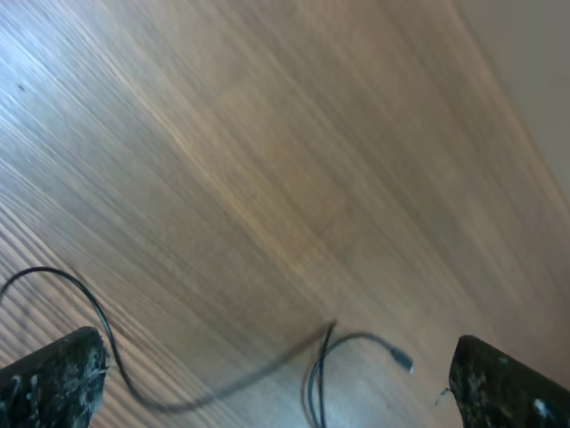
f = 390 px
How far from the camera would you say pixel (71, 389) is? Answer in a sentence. Looking through the camera, pixel (71, 389) is about 8.1 cm away.
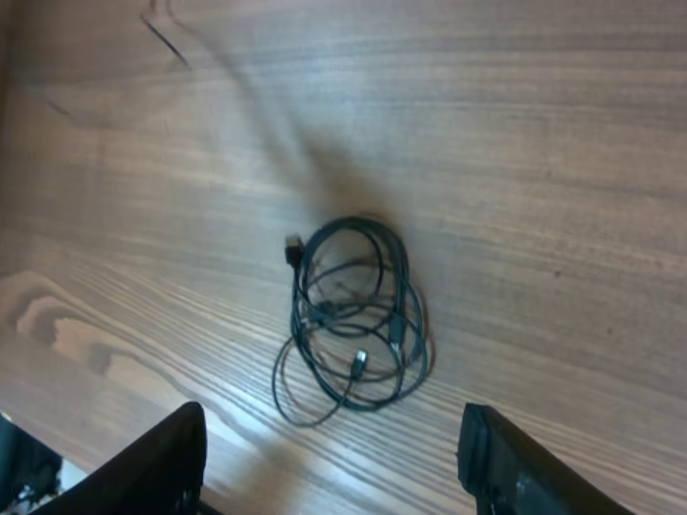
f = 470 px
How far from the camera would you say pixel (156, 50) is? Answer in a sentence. Looking through the camera, pixel (156, 50) is about 56.3 cm away.
